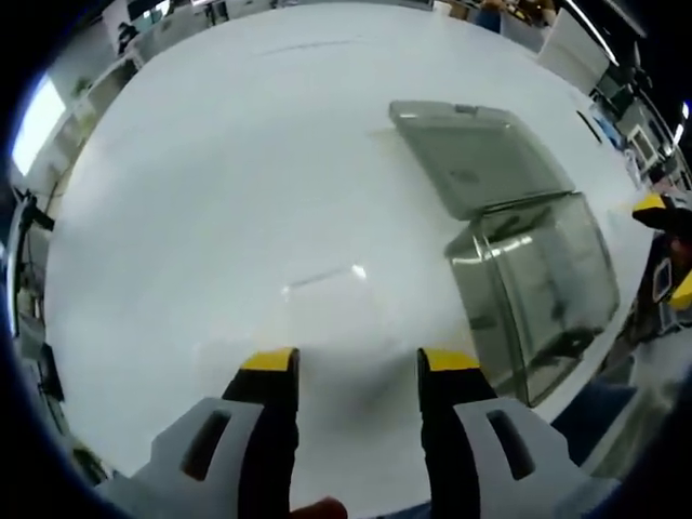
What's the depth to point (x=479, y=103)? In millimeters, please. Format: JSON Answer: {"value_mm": 227}
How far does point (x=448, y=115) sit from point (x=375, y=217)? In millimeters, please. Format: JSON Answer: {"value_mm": 128}
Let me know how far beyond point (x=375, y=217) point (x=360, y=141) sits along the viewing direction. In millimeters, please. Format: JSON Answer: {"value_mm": 24}
